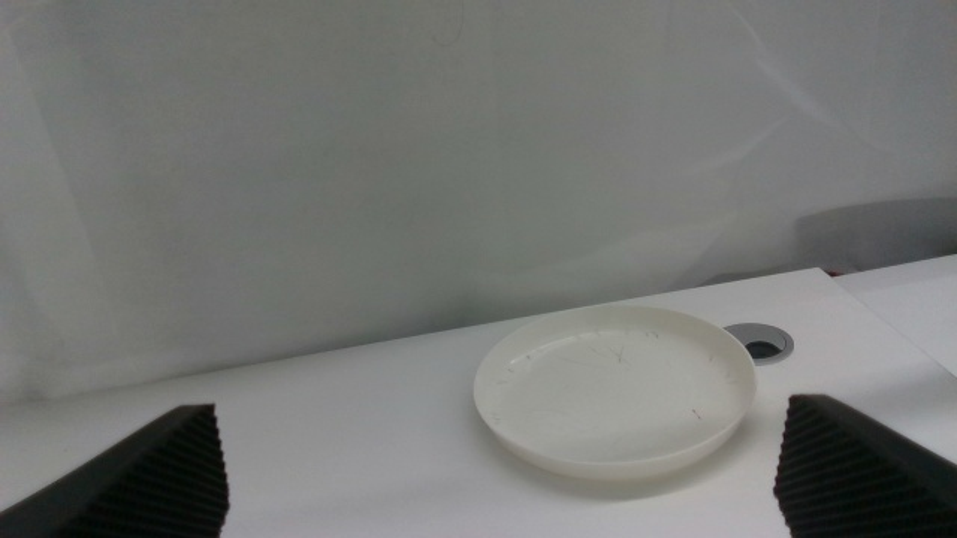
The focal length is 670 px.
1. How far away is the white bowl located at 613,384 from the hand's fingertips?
About 0.356 meters
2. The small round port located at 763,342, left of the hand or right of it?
Right
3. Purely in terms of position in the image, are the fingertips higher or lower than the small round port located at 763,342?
Lower
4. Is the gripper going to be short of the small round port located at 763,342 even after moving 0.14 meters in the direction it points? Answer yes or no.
Yes
